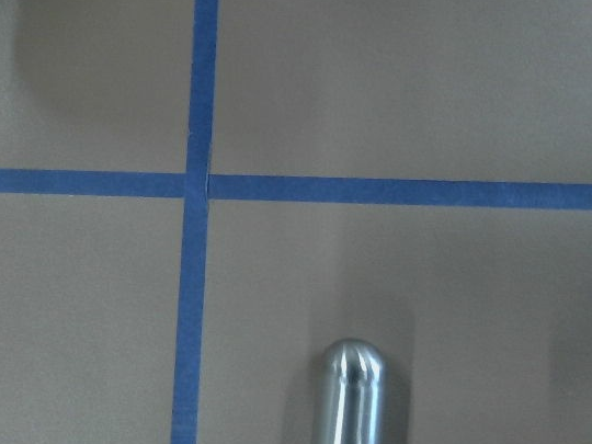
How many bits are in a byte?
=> Eight bits
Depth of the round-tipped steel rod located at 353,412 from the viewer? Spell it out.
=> One hundred seventy-four millimetres
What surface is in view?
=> A plain grey surface with blue lines
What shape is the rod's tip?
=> The tip is rounded, like a dome.
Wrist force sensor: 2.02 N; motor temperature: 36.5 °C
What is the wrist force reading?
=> 2.02 N
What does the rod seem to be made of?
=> Shiny metal
